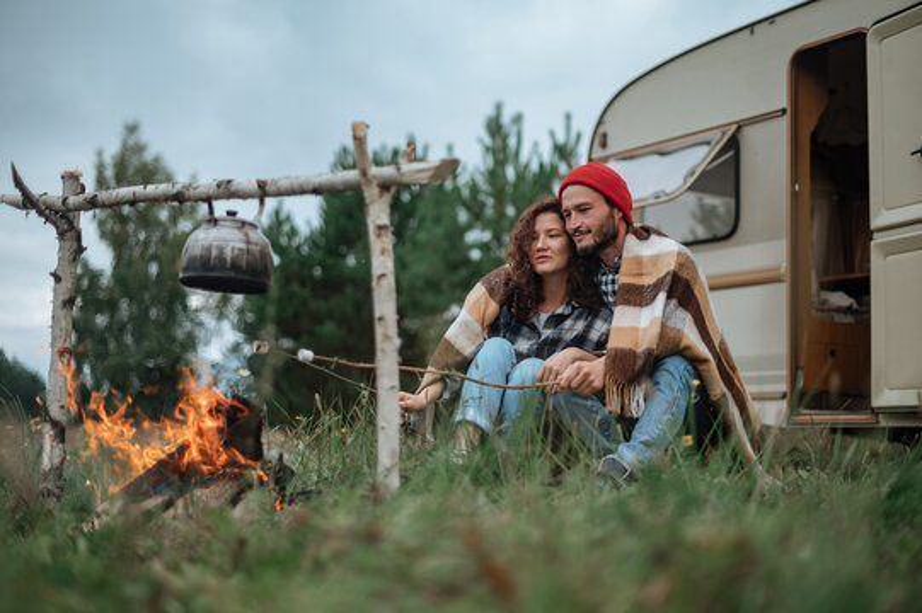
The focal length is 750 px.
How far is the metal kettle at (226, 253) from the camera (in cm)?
228.9
